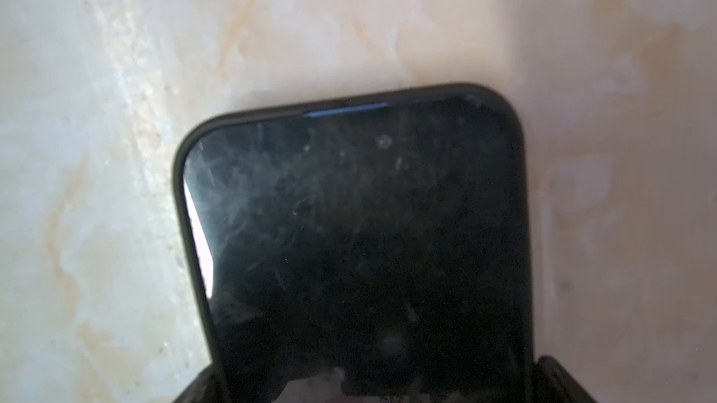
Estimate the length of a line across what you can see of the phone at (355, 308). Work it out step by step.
Real span: about 7.4 cm
Edges: (202, 317), (530, 298)
Apparent span = sqrt((530 - 202)^2 + (317 - 298)^2) = 329 px
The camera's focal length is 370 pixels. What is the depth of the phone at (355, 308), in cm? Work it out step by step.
Depth = focal length * real span / apparent span = 370 * 7.4 / 329 = 8.3 cm
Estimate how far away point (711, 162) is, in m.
0.095
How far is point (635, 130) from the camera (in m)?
0.093
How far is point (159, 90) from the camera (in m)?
0.084
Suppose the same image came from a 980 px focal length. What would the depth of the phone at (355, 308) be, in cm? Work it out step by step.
Depth = focal length * real span / apparent span = 980 * 7.4 / 329 = 22.0 cm
